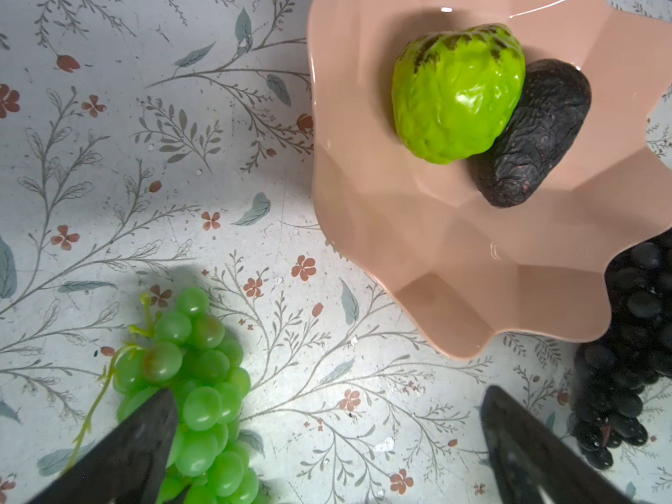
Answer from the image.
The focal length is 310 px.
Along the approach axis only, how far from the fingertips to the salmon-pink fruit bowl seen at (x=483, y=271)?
Roughly 11.6 cm
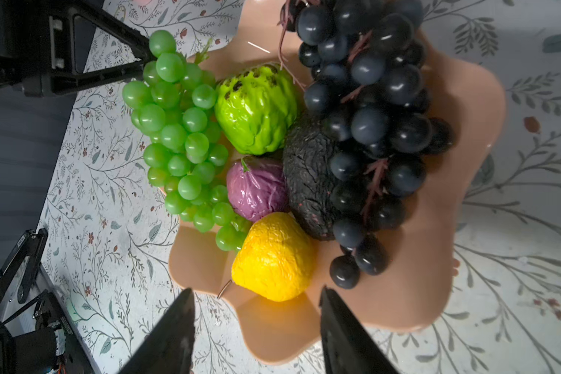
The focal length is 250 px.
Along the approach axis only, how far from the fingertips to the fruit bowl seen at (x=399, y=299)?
Roughly 2.1 cm
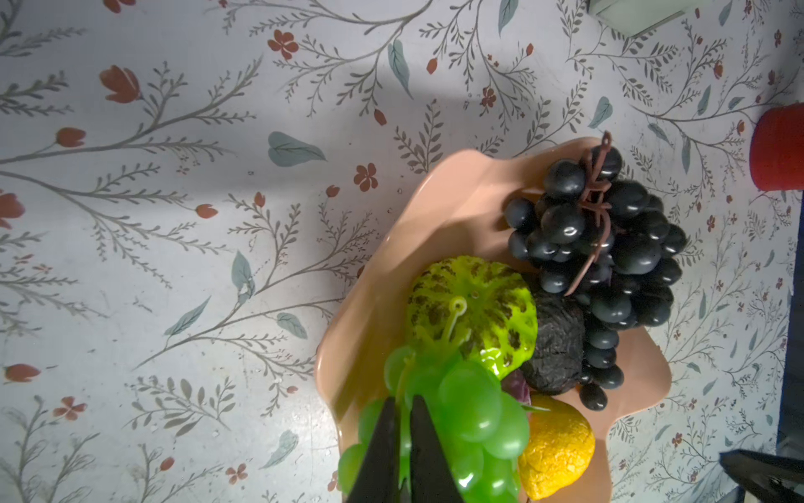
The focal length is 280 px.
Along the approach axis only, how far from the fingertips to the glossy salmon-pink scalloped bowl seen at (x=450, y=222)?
Roughly 8.0 cm
